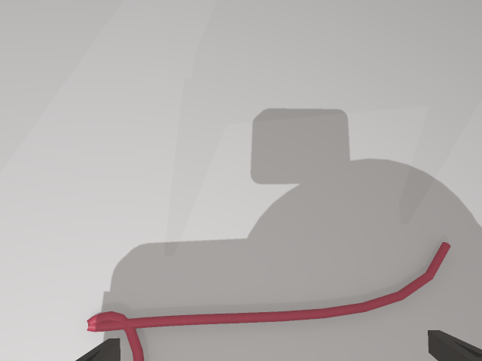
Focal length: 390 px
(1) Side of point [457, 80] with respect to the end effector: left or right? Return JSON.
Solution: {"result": "right"}
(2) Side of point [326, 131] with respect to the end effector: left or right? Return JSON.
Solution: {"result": "right"}
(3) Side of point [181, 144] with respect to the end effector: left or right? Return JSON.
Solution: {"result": "left"}
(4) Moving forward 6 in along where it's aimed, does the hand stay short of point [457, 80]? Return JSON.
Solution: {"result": false}
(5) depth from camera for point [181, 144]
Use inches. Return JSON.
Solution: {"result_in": 7.5}
